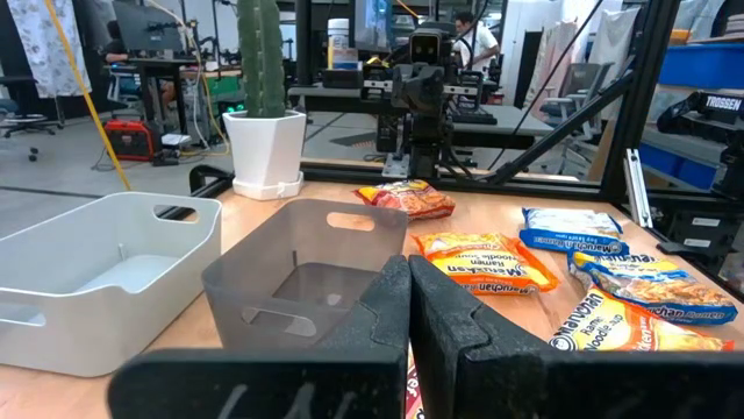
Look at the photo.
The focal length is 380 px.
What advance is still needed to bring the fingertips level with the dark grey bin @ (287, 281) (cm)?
27.9 centimeters
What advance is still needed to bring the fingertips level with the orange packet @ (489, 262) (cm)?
27.9 centimeters
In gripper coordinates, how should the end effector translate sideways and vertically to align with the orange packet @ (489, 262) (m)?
Right 0.116 meters and down 0.139 meters
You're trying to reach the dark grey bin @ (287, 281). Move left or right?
Left
